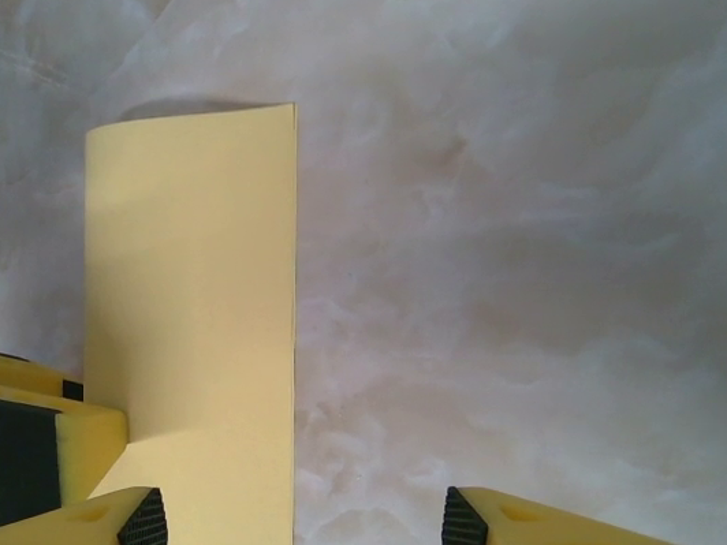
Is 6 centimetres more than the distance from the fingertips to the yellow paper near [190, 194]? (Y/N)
N

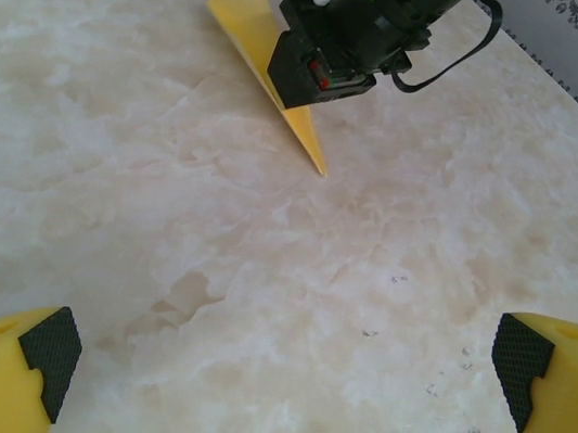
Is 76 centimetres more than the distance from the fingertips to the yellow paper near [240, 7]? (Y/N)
Y

